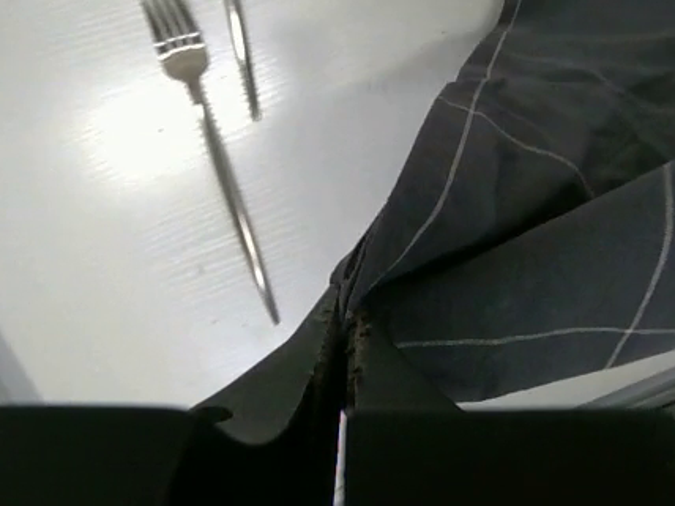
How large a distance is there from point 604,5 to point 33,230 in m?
0.38

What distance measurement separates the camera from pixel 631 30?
1.174 feet

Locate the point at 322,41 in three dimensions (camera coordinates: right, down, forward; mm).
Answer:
(-9, -128, 372)

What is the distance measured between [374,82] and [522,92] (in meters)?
0.10

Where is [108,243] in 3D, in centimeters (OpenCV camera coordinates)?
(-14.5, -0.6, 40.0)

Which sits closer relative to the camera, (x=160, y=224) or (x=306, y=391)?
(x=306, y=391)

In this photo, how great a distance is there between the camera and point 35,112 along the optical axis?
373 mm

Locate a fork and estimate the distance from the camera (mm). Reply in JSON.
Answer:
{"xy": [204, 119], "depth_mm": 381}

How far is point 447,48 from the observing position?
1.222 feet

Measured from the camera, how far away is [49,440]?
35mm

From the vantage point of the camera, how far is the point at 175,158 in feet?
1.27

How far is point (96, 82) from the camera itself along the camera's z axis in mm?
371

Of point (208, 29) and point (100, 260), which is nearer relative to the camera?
point (208, 29)

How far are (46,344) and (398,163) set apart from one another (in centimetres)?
25.8

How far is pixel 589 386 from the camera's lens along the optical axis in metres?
0.46

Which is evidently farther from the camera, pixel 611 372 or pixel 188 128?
pixel 611 372

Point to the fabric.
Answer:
(609, 174)

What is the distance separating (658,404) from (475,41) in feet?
1.01

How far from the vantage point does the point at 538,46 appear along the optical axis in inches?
14.11
